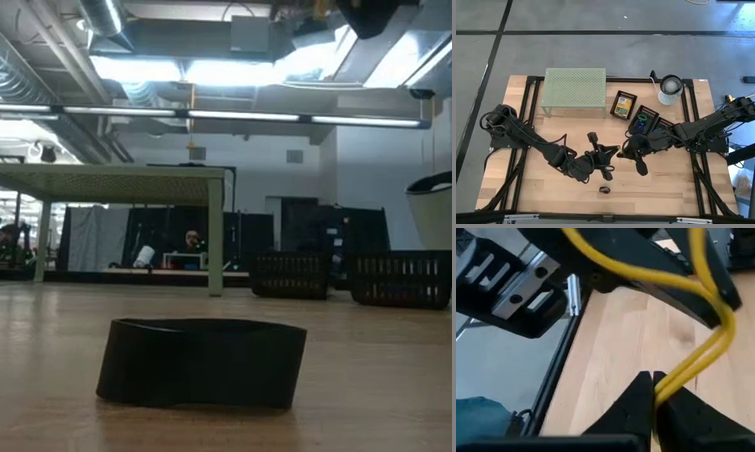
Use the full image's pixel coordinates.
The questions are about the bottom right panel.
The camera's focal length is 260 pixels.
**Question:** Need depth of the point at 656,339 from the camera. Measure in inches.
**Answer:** It's about 18.0 inches away.

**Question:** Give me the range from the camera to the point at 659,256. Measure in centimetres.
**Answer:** Roughly 7.7 centimetres from the viewpoint.

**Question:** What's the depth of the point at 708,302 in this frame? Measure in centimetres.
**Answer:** Depth: 6.7 centimetres.

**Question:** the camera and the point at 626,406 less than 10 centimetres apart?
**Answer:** Yep

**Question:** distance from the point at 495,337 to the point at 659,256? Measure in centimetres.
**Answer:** ~217.8 centimetres

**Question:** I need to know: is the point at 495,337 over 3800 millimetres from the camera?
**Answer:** Nope

